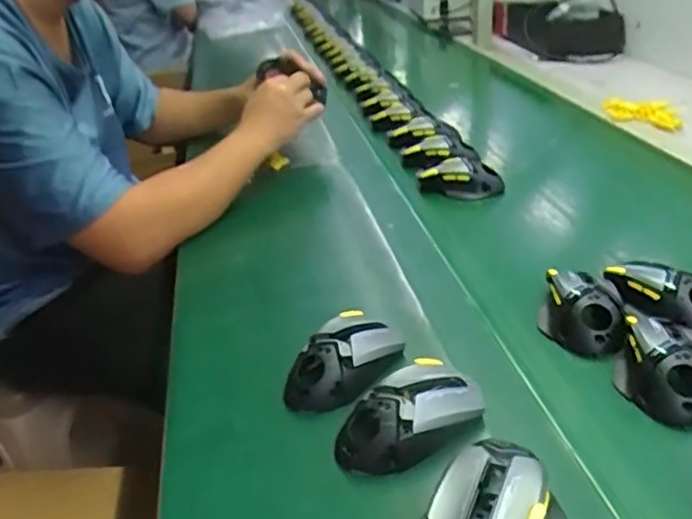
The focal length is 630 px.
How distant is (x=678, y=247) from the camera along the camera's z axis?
1.189 metres

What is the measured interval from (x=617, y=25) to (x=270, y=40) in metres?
0.839

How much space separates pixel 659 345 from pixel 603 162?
42.93 inches

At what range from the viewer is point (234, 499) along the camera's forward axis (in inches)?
17.66

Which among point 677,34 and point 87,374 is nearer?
point 87,374

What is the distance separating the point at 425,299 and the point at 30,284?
1.785 feet

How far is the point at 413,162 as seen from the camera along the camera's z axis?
910 mm

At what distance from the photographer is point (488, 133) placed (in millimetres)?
1532

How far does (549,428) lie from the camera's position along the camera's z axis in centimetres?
47.5

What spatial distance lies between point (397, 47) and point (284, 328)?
204.6 cm

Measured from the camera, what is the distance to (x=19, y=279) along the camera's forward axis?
841 mm

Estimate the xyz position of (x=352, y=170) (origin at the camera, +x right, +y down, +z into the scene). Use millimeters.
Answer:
(10, -131, 929)

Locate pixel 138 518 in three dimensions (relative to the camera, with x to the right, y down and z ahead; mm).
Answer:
(-290, 362, 878)

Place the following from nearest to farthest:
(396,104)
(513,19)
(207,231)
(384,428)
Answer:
(384,428) < (207,231) < (396,104) < (513,19)

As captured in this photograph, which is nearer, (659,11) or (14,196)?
(14,196)

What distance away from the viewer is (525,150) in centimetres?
153.7

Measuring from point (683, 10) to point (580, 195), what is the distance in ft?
1.481

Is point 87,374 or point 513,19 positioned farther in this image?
point 513,19

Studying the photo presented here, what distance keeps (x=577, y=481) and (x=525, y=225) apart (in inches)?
50.71

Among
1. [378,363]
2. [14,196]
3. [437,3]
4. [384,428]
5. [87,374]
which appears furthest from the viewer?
[437,3]

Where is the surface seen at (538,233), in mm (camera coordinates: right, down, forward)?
(510, -69, 1663)

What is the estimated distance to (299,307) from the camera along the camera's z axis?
25.86 inches

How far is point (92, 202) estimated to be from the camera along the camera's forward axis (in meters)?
0.720
